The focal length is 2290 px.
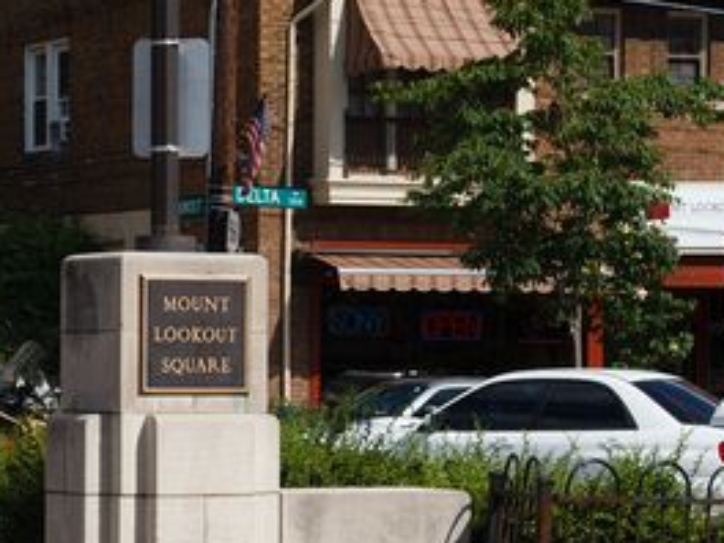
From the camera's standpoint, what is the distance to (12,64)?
131 ft

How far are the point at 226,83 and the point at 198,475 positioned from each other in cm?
1872

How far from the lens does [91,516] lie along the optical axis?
10674mm

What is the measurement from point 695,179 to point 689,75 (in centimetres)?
162

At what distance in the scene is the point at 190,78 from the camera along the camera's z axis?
1206 centimetres

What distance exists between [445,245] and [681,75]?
4660mm

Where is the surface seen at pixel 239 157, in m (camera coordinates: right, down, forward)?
(-1.71, -1.59, 32.10)

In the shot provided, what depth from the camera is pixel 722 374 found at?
38.2m

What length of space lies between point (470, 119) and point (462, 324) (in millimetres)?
7335

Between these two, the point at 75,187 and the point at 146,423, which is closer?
the point at 146,423

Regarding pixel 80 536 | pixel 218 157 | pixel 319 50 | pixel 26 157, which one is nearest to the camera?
pixel 80 536

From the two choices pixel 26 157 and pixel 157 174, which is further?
pixel 26 157

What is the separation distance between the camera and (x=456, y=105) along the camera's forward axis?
3086 centimetres

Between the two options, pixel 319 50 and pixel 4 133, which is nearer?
pixel 319 50

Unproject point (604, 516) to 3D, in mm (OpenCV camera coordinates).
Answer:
(1154, 1170, 10992)

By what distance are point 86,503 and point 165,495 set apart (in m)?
0.39

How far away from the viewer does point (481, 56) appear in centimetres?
3189

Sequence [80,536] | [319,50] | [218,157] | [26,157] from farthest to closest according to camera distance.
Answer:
1. [26,157]
2. [319,50]
3. [218,157]
4. [80,536]

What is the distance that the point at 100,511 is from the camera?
10.7 metres

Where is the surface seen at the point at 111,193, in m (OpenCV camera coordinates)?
(-4.06, -1.27, 36.99)

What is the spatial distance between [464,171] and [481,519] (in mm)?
17739

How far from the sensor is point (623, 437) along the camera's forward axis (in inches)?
805

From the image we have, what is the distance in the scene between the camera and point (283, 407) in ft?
47.5
